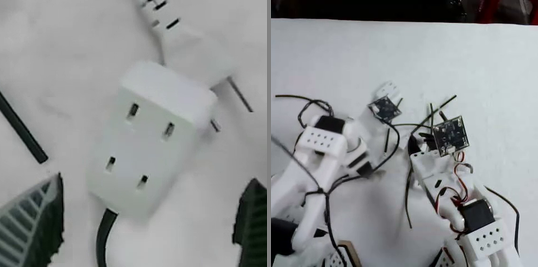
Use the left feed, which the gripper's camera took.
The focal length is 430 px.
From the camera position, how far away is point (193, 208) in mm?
172

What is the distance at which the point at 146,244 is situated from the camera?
0.178 m

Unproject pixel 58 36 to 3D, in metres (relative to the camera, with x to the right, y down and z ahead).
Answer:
(-0.027, -0.035, 0.149)

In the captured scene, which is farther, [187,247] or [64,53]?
[187,247]

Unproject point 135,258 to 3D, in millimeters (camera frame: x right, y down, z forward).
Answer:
(1, 52, 180)

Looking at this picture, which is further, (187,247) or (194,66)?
(187,247)

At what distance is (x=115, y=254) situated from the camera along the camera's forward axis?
179 mm

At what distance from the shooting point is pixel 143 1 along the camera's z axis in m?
0.143

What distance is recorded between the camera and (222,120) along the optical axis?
6.30 inches

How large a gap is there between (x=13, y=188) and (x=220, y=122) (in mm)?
85

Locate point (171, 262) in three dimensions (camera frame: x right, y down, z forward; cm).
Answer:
(1.5, 5.3, 18.1)

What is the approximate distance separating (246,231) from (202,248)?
0.077 meters

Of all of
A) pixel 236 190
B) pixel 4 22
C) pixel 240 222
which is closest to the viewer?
pixel 240 222

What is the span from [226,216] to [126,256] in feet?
0.142

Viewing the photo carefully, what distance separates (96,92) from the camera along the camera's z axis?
6.15 inches

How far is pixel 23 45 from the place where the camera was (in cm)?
15.0

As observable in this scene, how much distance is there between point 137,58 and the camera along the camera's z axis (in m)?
0.152

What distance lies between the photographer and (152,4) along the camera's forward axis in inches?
5.62

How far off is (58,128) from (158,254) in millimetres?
67

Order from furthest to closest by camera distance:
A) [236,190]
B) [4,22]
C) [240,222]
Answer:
[236,190]
[4,22]
[240,222]

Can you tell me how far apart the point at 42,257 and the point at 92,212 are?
75 millimetres

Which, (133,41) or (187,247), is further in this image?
(187,247)
